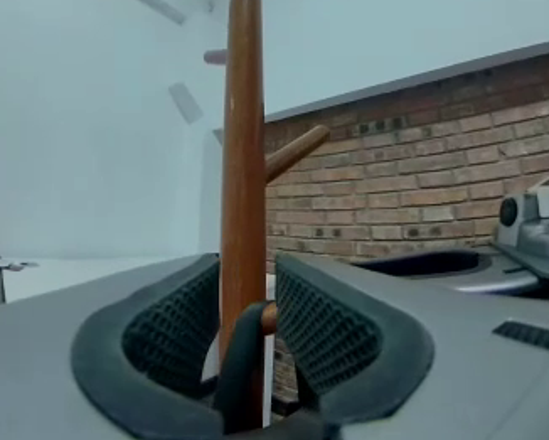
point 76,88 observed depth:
754 mm.
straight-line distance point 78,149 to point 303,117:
978 mm.
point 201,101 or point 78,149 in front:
Point 78,149.
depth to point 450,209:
815 mm.
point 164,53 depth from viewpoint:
1056 mm.
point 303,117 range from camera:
1095 mm.
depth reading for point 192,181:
1215 mm.
